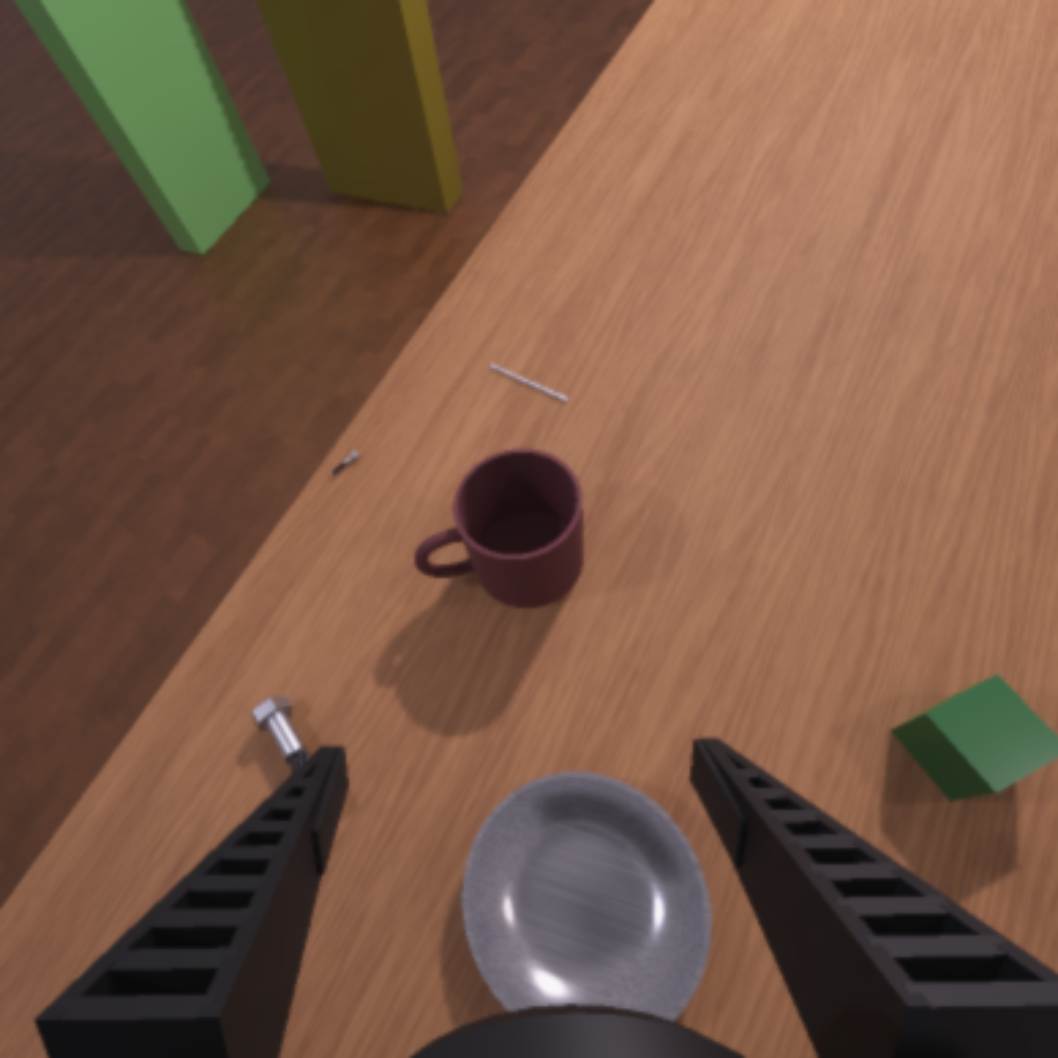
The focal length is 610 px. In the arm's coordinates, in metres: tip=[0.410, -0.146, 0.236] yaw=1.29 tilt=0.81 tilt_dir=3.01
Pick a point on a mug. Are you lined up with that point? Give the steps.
Mug: pixel (514, 522)
Going straight down, the gripper lands at: (561, 822)
Offset right in the picture: about -0.017 m
Offset up in the picture: about 0.216 m
Picture right, in the arm's axes = (cos(yaw), sin(yaw)) = (cos(1.29), sin(1.29)) = (0.277, 0.961)
Picture up, in the arm's axes = (-sin(yaw), cos(yaw)) = (-0.961, 0.277)
Move = offset right * picture right + offset up * picture up = -0.017 * (0.277, 0.961) + 0.216 * (-0.961, 0.277) = (-0.212, 0.043) m
New position = tip + move = (0.410, -0.146) + (-0.212, 0.043) = (0.198, -0.103) m
Length of the move = sqrt((-0.212)^2 + 0.043^2) = 0.216 m
Lined up (within 0.02 m)? 0.216 >= 0.02, so no
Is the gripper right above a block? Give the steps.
Block: pixel (980, 740)
Going straight down, the gripper lands at: (561, 822)
Offset right in the picture: about 0.220 m
Offset up in the picture: about 0.030 m
Picture right, in the arm's axes = (cos(yaw), sin(yaw)) = (cos(1.29), sin(1.29)) = (0.277, 0.961)
Picture up, in the arm's axes = (-sin(yaw), cos(yaw)) = (-0.961, 0.277)
Move = offset right * picture right + offset up * picture up = 0.220 * (0.277, 0.961) + 0.030 * (-0.961, 0.277) = (0.032, 0.220) m
New position = tip + move = (0.410, -0.146) + (0.032, 0.220) = (0.442, 0.074) m
Length of the move = sqrt(0.032^2 + 0.220^2) = 0.222 m
Lined up (within 0.02 m)? 0.222 >= 0.02, so no
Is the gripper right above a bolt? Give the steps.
Bolt: pixel (282, 729)
Going straight down, the gripper lands at: (561, 822)
Offset right in the picture: about -0.183 m
Offset up in the picture: about 0.064 m
Picture right, in the arm's axes = (cos(yaw), sin(yaw)) = (cos(1.29), sin(1.29)) = (0.277, 0.961)
Picture up, in the arm's axes = (-sin(yaw), cos(yaw)) = (-0.961, 0.277)
Move = offset right * picture right + offset up * picture up = -0.183 * (0.277, 0.961) + 0.064 * (-0.961, 0.277) = (-0.112, -0.158) m
New position = tip + move = (0.410, -0.146) + (-0.112, -0.158) = (0.298, -0.304) m
Length of the move = sqrt((-0.112)^2 + (-0.158)^2) = 0.194 m
Lined up (within 0.02 m)? 0.194 >= 0.02, so no
